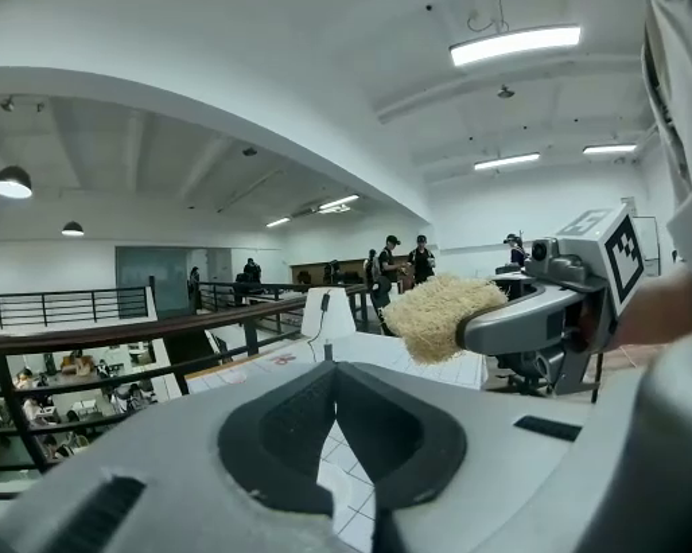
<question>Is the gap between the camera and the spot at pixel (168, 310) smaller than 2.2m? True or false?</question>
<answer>False</answer>
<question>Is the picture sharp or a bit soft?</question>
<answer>A bit soft and grainy.</answer>
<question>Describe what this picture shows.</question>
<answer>A wide-angle view from a gripper shows another gripper with a square black-and-white marker holding a rough tan fibrous pad, in a large white room with railings and several people in dark clothes in the background.</answer>
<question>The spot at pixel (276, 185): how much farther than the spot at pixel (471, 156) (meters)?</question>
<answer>1.12</answer>
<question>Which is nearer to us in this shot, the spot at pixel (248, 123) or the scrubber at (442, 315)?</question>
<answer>scrubber at (442, 315)</answer>
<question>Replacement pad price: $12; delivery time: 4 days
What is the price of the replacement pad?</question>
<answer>The replacement pad costs $12.</answer>
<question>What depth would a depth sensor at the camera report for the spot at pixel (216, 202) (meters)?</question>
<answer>5.13</answer>
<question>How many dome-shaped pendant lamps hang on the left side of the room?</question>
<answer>There are two dome-shaped pendant lamps on the left.</answer>
